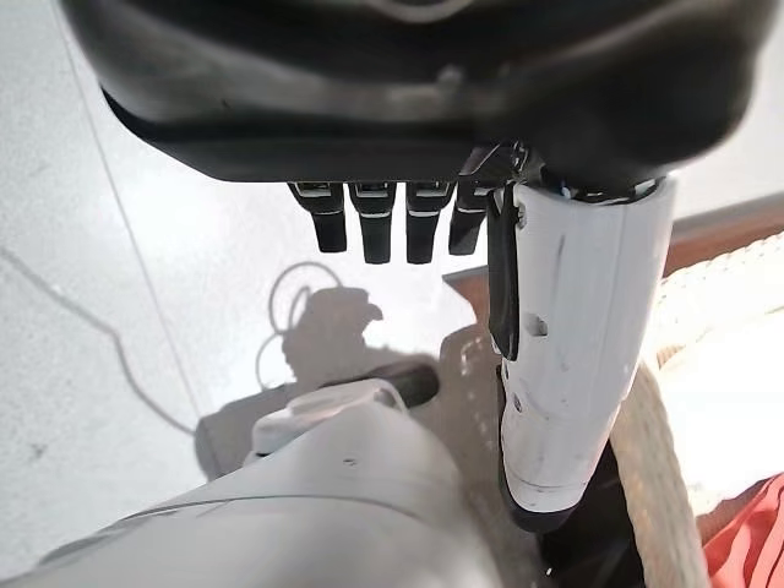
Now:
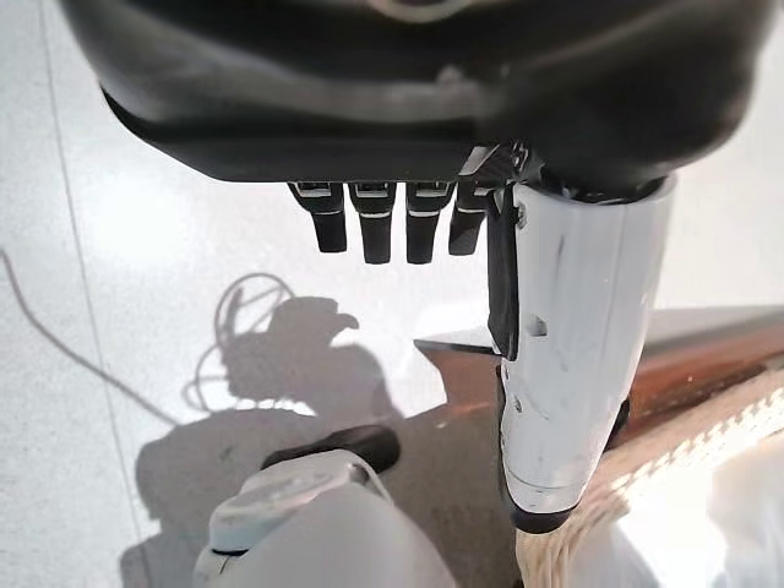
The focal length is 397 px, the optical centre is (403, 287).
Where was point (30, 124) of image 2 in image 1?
[63, 110]
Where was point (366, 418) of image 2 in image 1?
[403, 350]
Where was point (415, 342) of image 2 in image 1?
[444, 277]
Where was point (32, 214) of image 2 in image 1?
[79, 192]
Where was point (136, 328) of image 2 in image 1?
[185, 285]
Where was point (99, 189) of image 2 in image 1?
[133, 162]
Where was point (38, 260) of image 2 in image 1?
[91, 232]
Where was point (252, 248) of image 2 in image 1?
[278, 201]
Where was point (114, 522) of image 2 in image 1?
[191, 455]
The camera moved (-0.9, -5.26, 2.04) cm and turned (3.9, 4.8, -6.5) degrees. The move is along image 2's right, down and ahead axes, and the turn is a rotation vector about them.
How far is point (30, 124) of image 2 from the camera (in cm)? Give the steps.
Match in image 1: (63, 110)
Lens distortion: small
Corrected for the turn = (63, 110) rotated by (-3.9, -4.8, 6.5) degrees = (36, 89)
Disparity in y = 89 − 124 = -35 px
Pixels from centre = 89 − 287 = -198 px
Depth = (focal length × move down − pixels from centre × move ahead) / disparity = (397 × (-5.26) − (-198) × 2.04) / (-35) = (-2088.22 − (-403.92)) / (-35) = -1684.3 / (-35) = 48.1 cm
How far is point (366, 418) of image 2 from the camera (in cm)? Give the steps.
Match in image 1: (403, 350)
Lens distortion: small
Corrected for the turn = (403, 350) rotated by (-3.9, -4.8, 6.5) degrees = (361, 376)
Disparity in y = 376 − 418 = -42 px
Pixels from centre = 376 − 287 = 89 px
Depth = (focal length × move down − pixels from centre × move ahead) / disparity = (397 × (-5.26) − 89 × 2.04) / (-42) = (-2088.22 − 181.56) / (-42) = -2269.78 / (-42) = 54.0 cm
